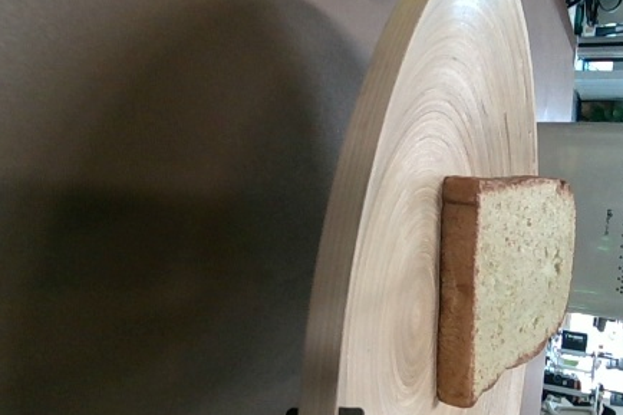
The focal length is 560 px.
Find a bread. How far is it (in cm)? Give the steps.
Location: (507, 237)
Opposite edges: (503, 372), (509, 178)
Span in pixels = √((509 − 503)² + (372 − 178)²) = 194 px
Actual span ≈ 9.4 cm
Depth = focal length × actual span ÷ span in pixels = 560 × 9.4 ÷ 194 = 27.1 cm
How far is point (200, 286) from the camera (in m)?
0.199
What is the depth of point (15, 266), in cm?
13.9
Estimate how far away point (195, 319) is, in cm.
19.8
